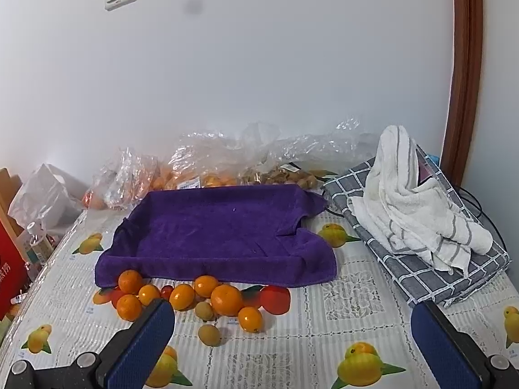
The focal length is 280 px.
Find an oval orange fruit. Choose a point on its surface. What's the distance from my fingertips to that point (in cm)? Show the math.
Where the fingertips would meet: at (295, 298), depth: about 12.9 cm
Oval orange fruit: at (225, 298), depth: about 33.7 cm
Forward = object depth - fingertip depth = 33.7 - 12.9 = 20.8 cm
Right of the fingertips: about -8.7 cm
Down from the fingertips: about 6.1 cm
Straight-line distance = sqrt(forward^2 + right^2 + down^2) = sqrt(20.8^2 + (-8.7)^2 + 6.1^2) = 23.4 cm
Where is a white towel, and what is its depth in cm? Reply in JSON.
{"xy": [411, 218], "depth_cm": 38.8}
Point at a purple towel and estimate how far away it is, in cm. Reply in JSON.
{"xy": [240, 234], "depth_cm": 47.5}
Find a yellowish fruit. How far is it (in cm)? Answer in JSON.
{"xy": [358, 369], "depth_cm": 28.0}
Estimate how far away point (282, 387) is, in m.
0.268
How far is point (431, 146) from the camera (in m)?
0.648
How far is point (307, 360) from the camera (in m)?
0.295
